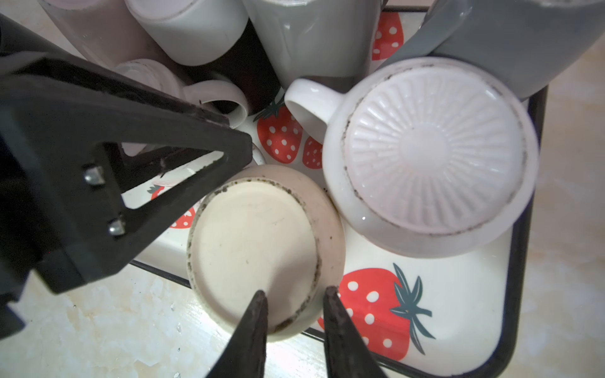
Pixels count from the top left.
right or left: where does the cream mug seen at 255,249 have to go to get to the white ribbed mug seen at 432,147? right
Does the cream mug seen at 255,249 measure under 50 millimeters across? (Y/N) N
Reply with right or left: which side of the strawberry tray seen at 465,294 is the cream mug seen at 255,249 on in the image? left
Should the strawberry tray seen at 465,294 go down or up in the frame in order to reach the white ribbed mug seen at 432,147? up
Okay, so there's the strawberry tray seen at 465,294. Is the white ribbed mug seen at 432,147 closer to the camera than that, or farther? closer
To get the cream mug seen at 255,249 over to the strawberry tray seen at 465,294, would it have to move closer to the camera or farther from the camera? farther
